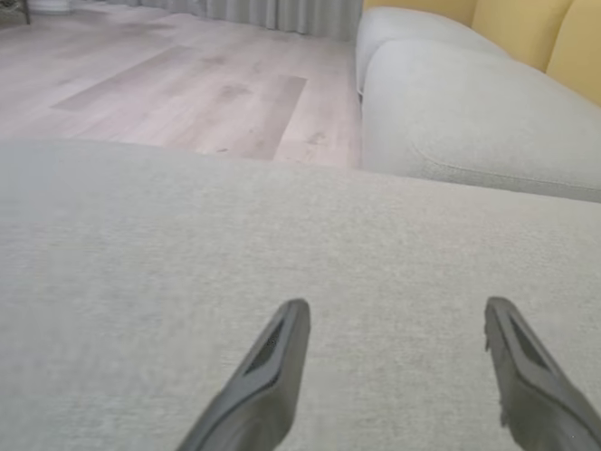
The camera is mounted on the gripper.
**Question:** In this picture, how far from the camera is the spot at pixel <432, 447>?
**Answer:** approx. 7 in

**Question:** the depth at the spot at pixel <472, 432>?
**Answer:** approx. 7 in

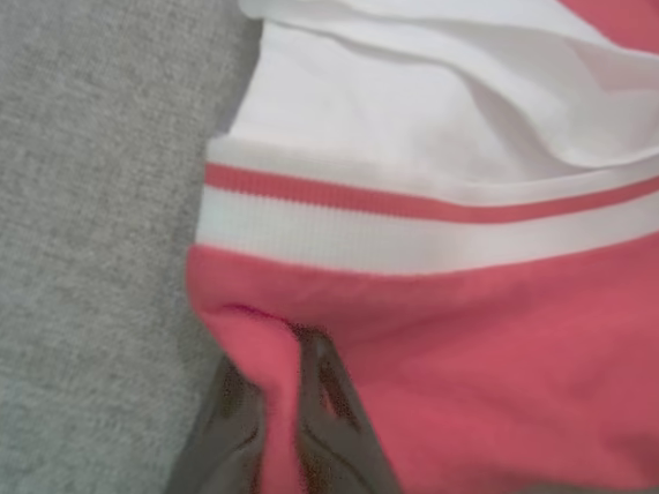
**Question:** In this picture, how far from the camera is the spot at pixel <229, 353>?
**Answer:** approx. 3 in

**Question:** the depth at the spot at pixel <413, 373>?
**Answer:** approx. 4 in

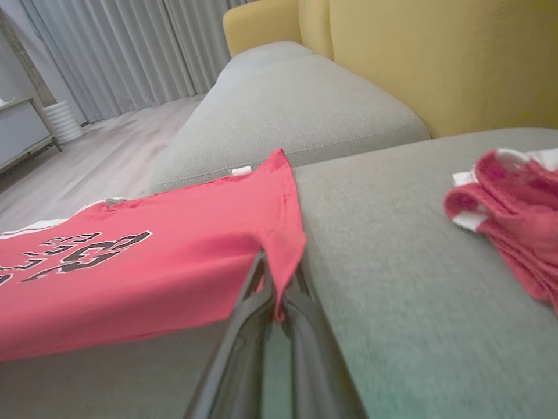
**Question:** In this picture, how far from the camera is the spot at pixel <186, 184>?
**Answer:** approx. 21 in

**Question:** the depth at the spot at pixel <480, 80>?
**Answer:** approx. 17 in

